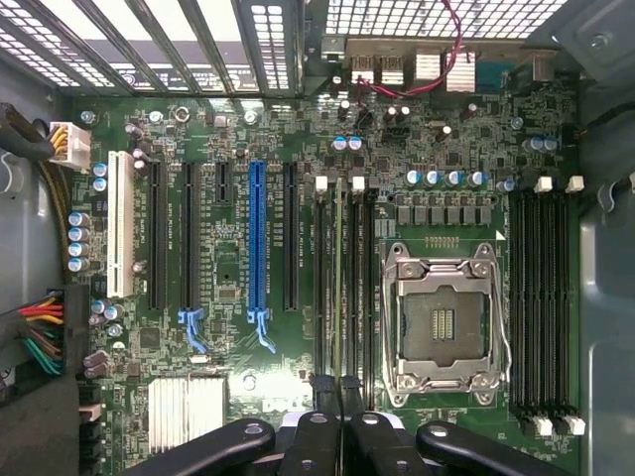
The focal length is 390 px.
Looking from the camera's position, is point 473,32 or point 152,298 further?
point 152,298

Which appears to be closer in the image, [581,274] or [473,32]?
[473,32]

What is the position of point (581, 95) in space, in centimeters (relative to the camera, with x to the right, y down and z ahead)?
(17.3, -9.6, 25.2)

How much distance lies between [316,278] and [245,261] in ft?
0.149

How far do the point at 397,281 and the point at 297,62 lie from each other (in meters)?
0.138

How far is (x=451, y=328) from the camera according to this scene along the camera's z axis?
0.808 ft

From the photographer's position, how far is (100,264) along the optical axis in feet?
0.790

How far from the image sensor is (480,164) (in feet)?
0.825

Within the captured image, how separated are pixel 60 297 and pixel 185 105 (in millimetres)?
136

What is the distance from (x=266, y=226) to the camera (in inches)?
9.65

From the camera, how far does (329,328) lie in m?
0.244

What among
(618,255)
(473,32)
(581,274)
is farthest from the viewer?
(581,274)

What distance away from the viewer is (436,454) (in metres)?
0.088

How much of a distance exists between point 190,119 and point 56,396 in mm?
172

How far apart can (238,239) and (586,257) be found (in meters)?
0.225

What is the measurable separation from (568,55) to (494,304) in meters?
0.156

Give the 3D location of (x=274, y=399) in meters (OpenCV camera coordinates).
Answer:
(-0.026, 0.098, 0.244)

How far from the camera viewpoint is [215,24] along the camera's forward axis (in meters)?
0.167

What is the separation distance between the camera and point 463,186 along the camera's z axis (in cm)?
25.0

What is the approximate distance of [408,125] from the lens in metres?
0.249

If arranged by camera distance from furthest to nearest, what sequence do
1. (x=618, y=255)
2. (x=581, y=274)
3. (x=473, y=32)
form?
(x=581, y=274) > (x=618, y=255) > (x=473, y=32)

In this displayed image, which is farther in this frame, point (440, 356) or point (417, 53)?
point (440, 356)

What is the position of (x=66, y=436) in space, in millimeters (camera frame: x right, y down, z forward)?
(-133, 104, 206)
